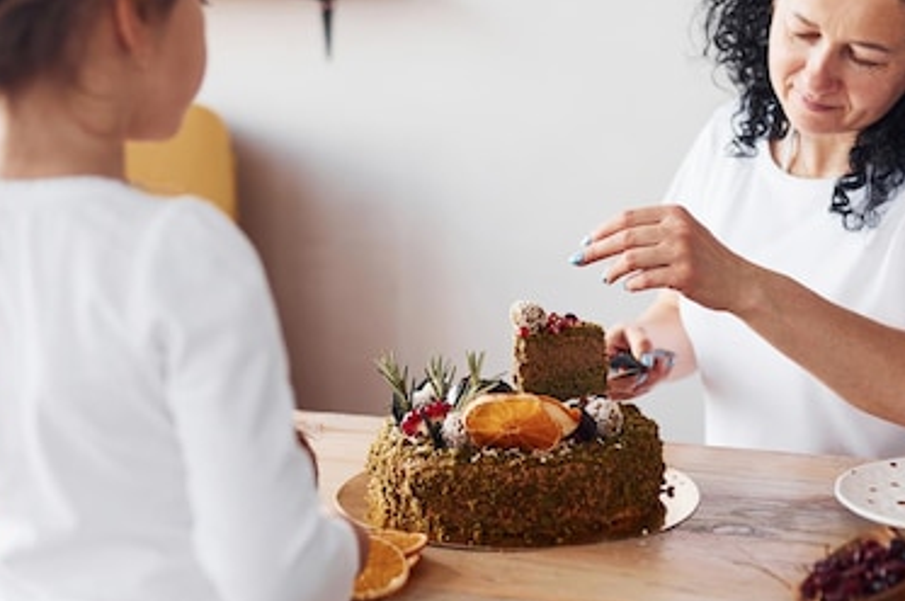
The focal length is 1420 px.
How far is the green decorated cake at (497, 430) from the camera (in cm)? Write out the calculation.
Opposite edges: (365, 462), (666, 464)
True span ≈ 30.2 cm
Span in pixels = sqrt((666 - 365)^2 + (464 - 462)^2) = 301 px
Distance from the camera = focal length * true span / span in pixels = 1420 * 30.2 / 301 = 142.5 cm
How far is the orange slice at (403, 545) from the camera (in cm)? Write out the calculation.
Opposite edges: (369, 536), (428, 544)
True span ≈ 5.7 cm
Span in pixels = sqrt((428 - 369)^2 + (544 - 536)^2) = 60 px
Distance from the camera = focal length * true span / span in pixels = 1420 * 5.7 / 60 = 134.9 cm
